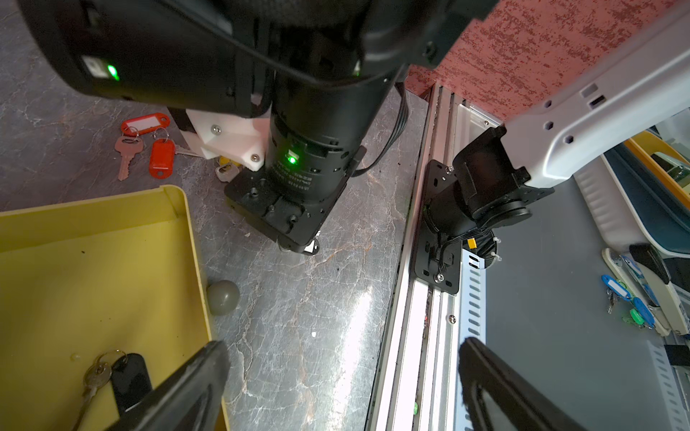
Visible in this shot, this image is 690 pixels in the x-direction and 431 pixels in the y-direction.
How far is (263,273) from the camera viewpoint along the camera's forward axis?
0.266m

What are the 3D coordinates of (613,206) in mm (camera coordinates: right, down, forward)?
(523, -13, 466)

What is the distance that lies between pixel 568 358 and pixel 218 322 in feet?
1.537

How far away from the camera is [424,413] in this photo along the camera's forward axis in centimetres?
26.1

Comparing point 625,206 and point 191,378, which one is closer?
point 191,378

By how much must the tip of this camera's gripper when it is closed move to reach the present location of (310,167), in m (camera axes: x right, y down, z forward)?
(-0.018, -0.075, 0.041)

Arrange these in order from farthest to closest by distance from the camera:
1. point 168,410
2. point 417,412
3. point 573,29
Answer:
1. point 573,29
2. point 417,412
3. point 168,410

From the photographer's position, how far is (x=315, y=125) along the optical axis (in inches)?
4.49

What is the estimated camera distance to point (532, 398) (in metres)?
0.065

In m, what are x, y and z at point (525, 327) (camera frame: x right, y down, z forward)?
(0.263, 0.152, 0.346)

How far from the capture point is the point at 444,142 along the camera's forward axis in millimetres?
452

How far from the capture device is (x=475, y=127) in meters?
0.505

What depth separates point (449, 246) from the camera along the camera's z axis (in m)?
0.339

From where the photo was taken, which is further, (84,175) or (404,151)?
(404,151)

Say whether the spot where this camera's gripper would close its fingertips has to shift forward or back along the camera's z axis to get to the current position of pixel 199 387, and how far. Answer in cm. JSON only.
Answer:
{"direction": "back", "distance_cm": 1.9}

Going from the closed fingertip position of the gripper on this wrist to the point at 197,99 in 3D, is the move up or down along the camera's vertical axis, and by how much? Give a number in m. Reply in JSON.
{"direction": "up", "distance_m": 0.090}

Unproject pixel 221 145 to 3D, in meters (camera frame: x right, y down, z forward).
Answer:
(-0.078, -0.041, 0.157)

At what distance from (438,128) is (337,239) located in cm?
30.6

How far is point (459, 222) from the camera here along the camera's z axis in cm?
30.9

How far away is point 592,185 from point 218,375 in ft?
2.323

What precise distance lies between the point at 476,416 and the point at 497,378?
0.074 ft

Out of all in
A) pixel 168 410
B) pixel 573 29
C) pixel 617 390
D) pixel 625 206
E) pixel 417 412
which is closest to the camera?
pixel 168 410

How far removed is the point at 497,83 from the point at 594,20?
5.63 inches

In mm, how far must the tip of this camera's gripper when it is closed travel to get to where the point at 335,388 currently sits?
189

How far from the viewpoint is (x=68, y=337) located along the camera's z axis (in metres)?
0.195

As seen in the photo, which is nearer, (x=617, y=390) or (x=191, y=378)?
(x=191, y=378)

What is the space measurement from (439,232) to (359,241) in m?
0.116
